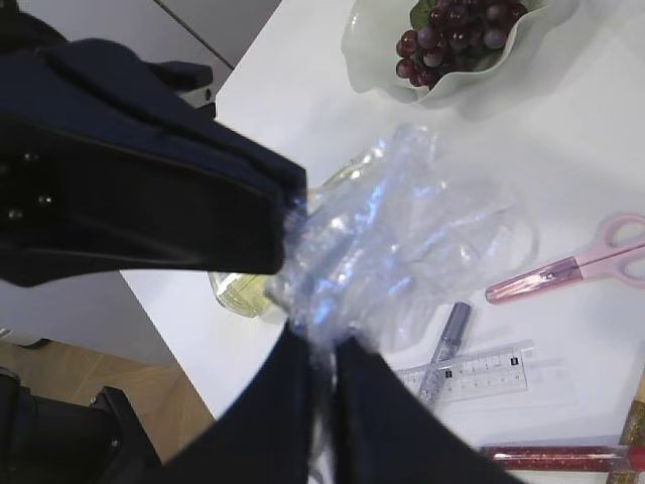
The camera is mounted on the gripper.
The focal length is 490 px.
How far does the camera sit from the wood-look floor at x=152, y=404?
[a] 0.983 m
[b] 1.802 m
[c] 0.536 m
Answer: b
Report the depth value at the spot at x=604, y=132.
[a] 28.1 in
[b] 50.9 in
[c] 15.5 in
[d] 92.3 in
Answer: c
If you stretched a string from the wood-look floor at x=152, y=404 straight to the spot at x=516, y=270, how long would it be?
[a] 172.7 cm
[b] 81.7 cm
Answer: a
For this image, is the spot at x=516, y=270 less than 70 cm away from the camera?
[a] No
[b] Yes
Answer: b
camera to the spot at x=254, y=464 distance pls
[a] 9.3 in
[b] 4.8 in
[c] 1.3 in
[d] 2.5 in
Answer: d
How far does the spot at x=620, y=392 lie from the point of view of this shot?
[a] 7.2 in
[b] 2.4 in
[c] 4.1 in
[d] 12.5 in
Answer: d
